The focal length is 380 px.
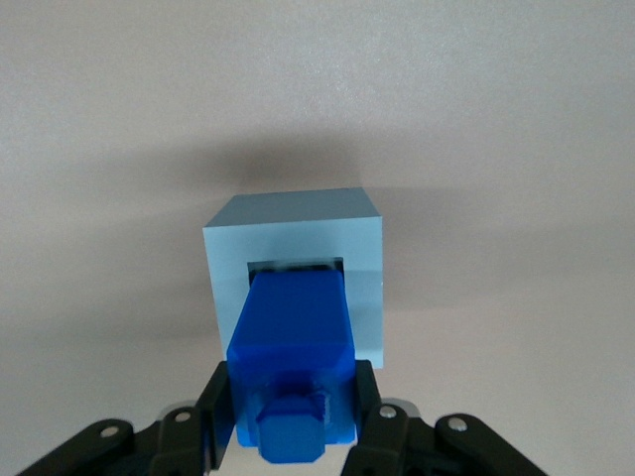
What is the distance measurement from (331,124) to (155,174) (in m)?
0.125

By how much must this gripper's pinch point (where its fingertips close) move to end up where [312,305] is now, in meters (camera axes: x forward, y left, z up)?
(0.011, -0.005, 0.024)

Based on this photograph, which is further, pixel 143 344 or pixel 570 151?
pixel 143 344

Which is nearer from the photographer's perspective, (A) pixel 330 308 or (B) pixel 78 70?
(A) pixel 330 308

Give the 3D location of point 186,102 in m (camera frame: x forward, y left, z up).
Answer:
(0.246, 0.088, 0.088)

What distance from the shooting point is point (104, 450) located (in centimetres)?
9.5

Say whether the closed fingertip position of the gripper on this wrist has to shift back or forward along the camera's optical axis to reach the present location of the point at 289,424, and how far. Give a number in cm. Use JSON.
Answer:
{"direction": "back", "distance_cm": 2.9}

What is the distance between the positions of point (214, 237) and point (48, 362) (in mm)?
223

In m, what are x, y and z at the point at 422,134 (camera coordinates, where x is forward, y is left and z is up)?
(0.257, -0.067, 0.070)

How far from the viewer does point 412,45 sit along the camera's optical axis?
23.9cm

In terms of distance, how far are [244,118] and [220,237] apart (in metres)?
0.096

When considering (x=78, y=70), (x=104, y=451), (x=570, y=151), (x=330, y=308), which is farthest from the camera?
(x=570, y=151)

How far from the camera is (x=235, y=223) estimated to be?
19.8 centimetres

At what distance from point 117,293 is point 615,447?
45.4 centimetres

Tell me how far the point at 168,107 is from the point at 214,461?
0.212 metres

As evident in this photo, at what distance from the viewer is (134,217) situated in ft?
0.884

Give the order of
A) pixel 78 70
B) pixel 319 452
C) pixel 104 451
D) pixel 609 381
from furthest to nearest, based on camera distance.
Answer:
pixel 609 381 → pixel 78 70 → pixel 319 452 → pixel 104 451

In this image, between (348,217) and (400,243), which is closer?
(348,217)

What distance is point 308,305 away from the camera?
0.166 meters

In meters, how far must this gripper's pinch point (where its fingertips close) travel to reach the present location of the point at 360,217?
0.080

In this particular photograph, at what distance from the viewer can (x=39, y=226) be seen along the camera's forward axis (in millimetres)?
270

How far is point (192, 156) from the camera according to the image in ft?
0.844

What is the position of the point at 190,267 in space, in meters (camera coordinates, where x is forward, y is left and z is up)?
(0.282, 0.097, -0.021)

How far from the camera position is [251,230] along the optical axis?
0.640ft

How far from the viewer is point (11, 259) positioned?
0.277m

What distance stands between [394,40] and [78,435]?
250mm

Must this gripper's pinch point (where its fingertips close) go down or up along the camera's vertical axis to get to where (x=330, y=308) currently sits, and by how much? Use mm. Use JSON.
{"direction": "up", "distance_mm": 23}
